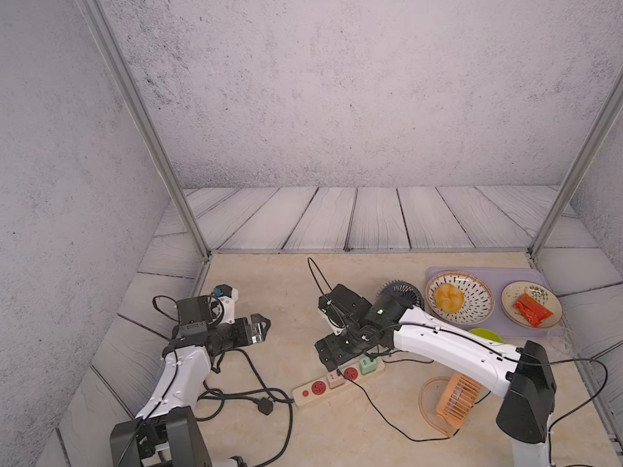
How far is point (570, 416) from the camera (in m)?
0.52
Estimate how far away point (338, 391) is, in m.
0.89
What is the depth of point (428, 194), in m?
1.09
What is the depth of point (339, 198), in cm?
111.0
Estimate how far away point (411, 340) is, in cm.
53.9
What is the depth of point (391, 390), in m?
0.91
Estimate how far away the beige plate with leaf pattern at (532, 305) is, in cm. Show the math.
Endpoints: (502, 305), (562, 305)
True size ≈ 17.3 cm
Size in the image = 562 - 502 = 60 px
Focal length ≈ 350 px
Depth = focal length · true size / size in the image = 350 · 17.3 / 60 = 100.9 cm
